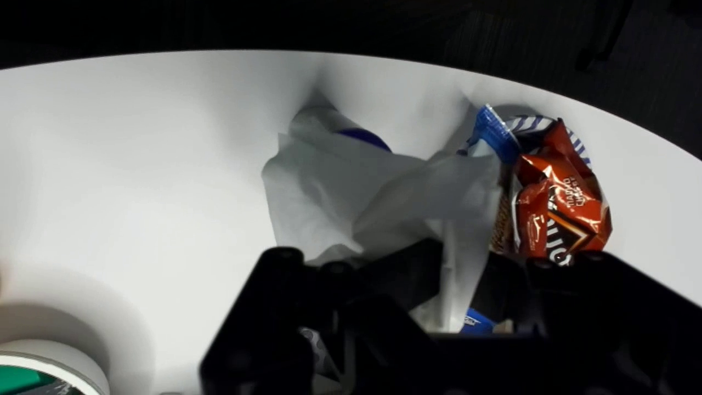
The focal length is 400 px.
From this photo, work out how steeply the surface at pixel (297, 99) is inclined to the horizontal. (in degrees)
0 deg
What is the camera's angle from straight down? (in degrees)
22 deg
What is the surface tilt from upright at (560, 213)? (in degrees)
79 deg
